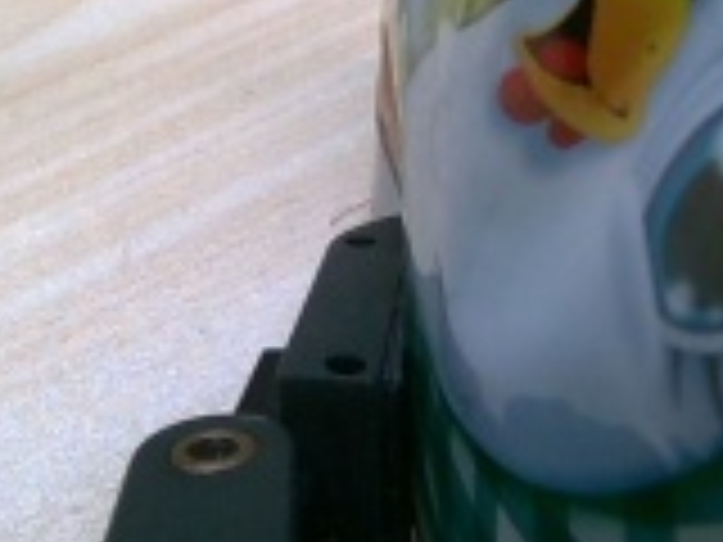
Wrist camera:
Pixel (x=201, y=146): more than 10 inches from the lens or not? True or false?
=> False
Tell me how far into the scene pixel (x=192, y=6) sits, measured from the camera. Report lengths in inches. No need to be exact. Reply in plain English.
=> Relative to the camera, pixel (x=192, y=6) sits at a depth of 6 inches.
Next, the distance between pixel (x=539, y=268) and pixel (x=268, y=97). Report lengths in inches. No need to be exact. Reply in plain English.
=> Taking depth into account, pixel (x=539, y=268) and pixel (x=268, y=97) are 4 inches apart.
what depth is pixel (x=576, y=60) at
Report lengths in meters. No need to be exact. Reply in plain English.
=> Along the camera's viewing axis, pixel (x=576, y=60) is 0.07 meters out.
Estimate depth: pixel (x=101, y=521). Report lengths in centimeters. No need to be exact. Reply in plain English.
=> Measured from the camera, pixel (x=101, y=521) is 11 centimeters away.
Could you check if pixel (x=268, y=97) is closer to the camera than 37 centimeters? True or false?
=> True
